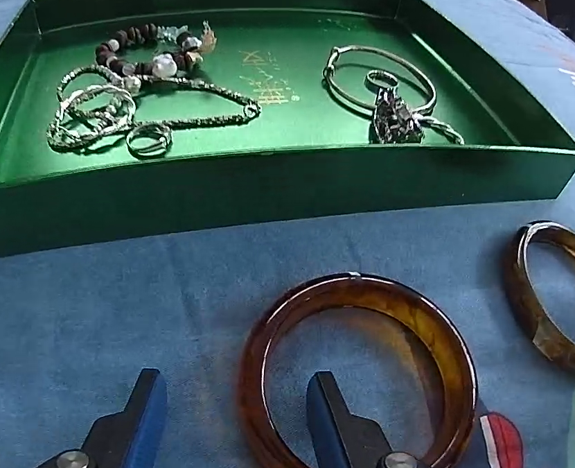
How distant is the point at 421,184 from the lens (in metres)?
0.170

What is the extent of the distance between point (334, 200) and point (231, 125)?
69 mm

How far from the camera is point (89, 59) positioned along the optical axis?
232mm

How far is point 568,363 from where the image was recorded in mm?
139

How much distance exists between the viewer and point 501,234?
0.592 feet

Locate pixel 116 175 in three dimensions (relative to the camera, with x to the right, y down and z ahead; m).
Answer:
(-0.054, -0.019, 0.127)

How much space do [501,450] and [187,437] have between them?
0.342 feet

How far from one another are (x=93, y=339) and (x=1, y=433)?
45mm

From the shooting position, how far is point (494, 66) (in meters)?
0.240

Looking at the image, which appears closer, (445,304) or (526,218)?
(445,304)

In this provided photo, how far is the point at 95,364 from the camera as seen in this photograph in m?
0.120

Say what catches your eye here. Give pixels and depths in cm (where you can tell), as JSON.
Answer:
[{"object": "larger amber bangle", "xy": [434, 337]}, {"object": "green tray", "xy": [227, 205], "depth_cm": 15.1}]

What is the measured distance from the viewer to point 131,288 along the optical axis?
0.455 ft

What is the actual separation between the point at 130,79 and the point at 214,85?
1.74 inches

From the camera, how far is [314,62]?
253 millimetres

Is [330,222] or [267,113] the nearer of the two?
[330,222]

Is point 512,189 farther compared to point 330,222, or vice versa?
point 512,189

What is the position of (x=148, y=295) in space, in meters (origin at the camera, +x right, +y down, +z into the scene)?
(-0.047, 0.020, 0.138)
